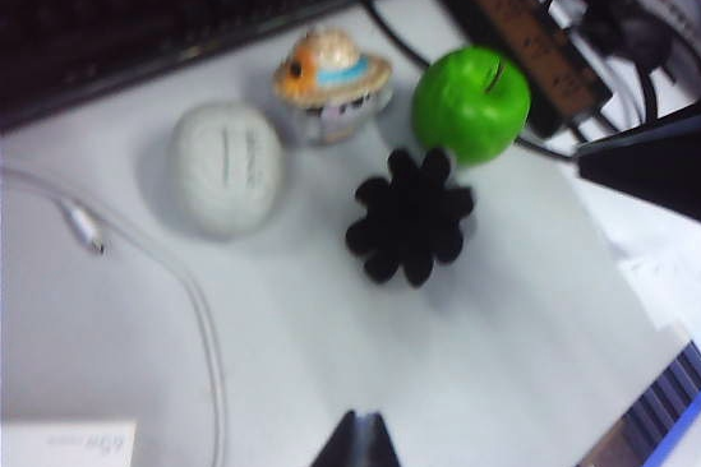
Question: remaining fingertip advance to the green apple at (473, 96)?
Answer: Approx. 29.5cm.

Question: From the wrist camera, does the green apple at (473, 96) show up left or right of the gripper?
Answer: Right.

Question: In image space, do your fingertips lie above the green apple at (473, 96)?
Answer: No.

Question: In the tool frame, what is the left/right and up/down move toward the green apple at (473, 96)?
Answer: 4.1cm right and 4.9cm down.

